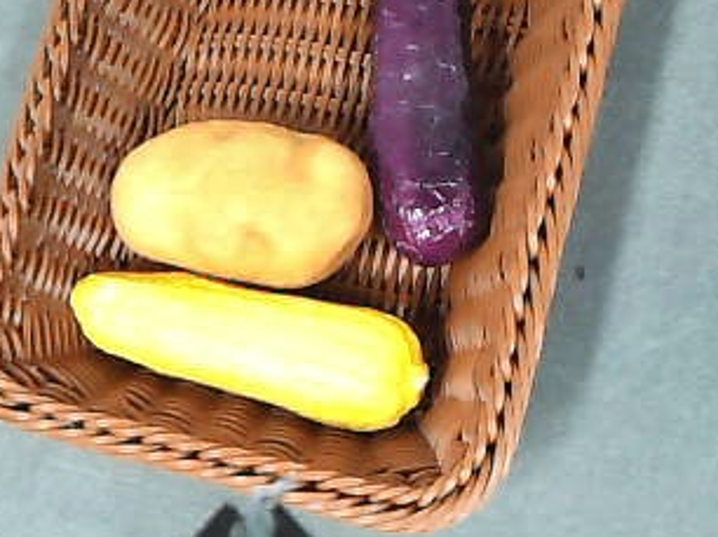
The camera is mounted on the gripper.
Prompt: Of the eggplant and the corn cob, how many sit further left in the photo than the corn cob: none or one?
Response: none

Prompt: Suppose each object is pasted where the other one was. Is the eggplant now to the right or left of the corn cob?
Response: left

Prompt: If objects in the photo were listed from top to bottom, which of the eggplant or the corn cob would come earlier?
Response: the eggplant

